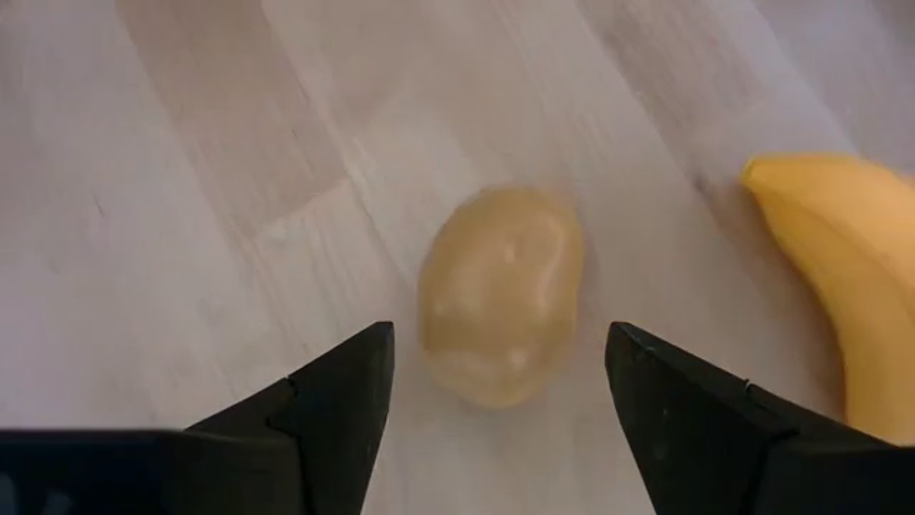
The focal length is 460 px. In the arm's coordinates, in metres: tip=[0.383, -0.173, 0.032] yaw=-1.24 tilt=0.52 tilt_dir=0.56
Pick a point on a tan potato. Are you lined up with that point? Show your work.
Tan potato: pixel (499, 292)
Where the gripper would land: (504, 343)
Error right in the image ≈ 0.000 m
Error up in the image ≈ 0.012 m
Image right, in the arm's axes = (cos(yaw), sin(yaw)) = (cos(-1.24), sin(-1.24)) = (0.325, -0.946)
Image up, in the arm's axes = (-sin(yaw), cos(yaw)) = (0.946, 0.325)
Move = error right × image right + error up × image up = 0.000 × (0.325, -0.946) + 0.012 × (0.946, 0.325) = (0.011, 0.004) m
Target = tip + move = (0.383, -0.173) + (0.011, 0.004) = (0.394, -0.169) m
Length of the move = √(0.011² + 0.004²) = 0.012 m
Lined up (within 0.02 m)? 0.012 < 0.02, so yes
